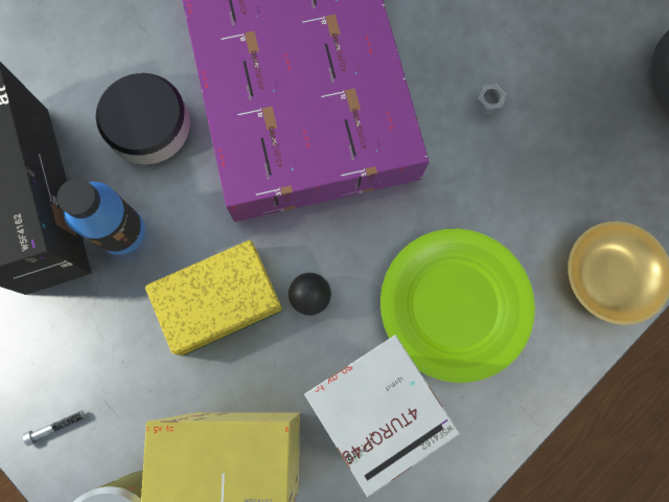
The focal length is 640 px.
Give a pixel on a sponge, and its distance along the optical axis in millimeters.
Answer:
[213,298], 577 millimeters

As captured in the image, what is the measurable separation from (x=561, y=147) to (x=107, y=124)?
448 mm

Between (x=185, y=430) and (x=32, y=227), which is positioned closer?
(x=185, y=430)

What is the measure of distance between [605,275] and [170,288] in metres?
0.410

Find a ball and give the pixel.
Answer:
(309, 294)

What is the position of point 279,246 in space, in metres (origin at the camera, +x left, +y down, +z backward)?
(0.053, -0.005, -0.626)

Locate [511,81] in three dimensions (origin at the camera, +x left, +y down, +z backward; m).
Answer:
(-0.183, -0.176, -0.666)

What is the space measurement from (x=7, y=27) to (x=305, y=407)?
49.6 cm

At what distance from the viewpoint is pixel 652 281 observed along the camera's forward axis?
0.613 metres

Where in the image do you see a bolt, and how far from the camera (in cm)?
(51, 428), 57.7 cm

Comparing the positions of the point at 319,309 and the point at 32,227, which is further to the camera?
the point at 319,309

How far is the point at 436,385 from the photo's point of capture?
1.967 feet

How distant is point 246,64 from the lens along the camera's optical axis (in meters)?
0.607

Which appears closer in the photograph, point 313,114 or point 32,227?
point 32,227

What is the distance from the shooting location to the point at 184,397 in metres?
0.594

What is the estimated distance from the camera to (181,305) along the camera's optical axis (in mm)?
575

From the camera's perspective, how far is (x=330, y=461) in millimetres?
584

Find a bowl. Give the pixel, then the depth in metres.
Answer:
(619, 273), 0.620 metres

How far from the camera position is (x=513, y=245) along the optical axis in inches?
24.76

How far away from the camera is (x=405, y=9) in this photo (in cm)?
68.1

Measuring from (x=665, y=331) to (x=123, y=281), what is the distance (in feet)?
3.701
